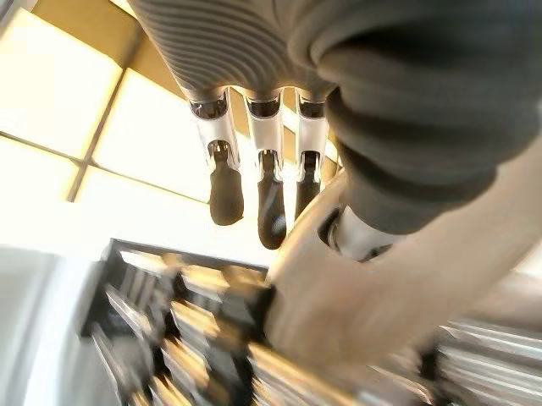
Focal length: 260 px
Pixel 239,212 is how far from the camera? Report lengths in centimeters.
12.9 cm.
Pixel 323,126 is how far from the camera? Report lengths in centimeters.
13.5 cm.
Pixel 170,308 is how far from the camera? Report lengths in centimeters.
16.5 cm.
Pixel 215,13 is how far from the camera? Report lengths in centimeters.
6.2 cm.
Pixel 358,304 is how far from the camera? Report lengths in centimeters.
10.4 cm.
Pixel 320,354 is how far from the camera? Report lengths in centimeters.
10.7 cm.
